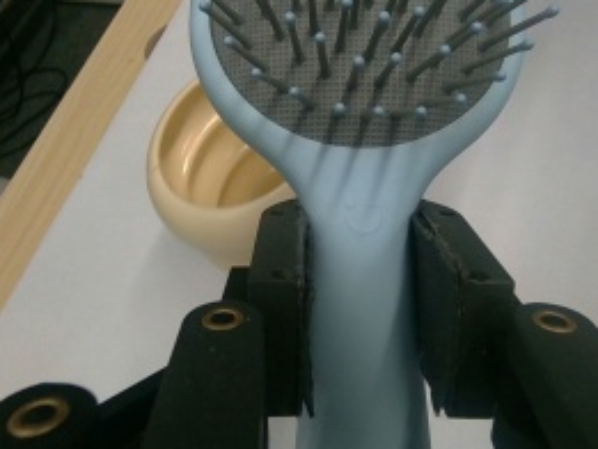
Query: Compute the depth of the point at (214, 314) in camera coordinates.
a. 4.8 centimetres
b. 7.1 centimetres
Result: b.
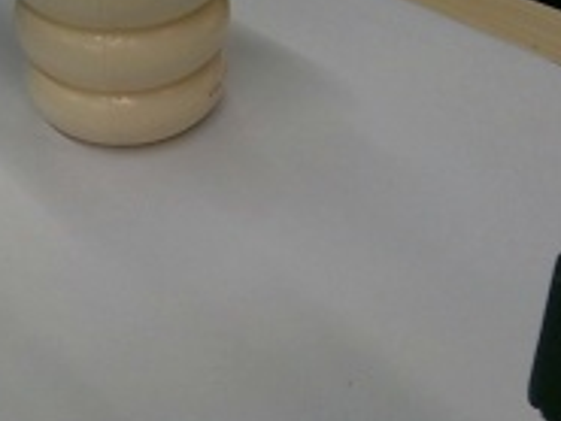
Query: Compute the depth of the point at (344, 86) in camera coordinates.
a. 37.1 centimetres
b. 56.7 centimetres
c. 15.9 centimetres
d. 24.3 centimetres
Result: a.
